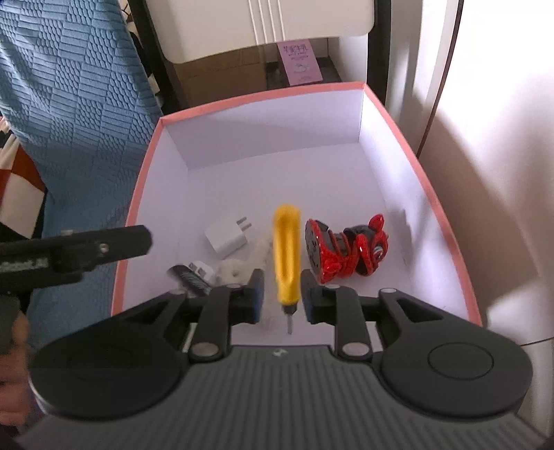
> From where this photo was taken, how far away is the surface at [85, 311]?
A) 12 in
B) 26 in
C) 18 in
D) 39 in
A
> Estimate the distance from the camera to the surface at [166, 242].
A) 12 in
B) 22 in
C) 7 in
A
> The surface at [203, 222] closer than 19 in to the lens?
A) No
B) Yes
B
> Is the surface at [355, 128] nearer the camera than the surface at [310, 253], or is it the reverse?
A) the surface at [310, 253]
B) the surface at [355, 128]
A
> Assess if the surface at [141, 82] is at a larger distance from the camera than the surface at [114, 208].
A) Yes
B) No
B
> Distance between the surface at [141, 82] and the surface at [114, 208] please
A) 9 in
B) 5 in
A
